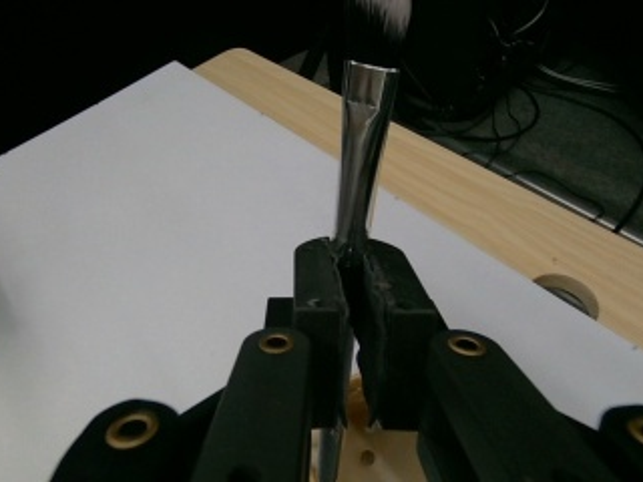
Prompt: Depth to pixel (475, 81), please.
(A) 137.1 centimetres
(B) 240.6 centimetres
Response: A

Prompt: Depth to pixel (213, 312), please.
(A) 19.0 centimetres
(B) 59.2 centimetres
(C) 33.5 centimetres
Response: C

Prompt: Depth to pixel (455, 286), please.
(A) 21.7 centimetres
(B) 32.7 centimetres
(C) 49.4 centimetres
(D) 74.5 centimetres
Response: B

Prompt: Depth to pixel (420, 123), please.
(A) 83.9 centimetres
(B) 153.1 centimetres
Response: B

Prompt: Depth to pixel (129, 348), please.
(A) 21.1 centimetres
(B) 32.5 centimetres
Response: B

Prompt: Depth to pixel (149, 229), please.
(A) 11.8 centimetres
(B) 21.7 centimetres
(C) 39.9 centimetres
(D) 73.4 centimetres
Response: C

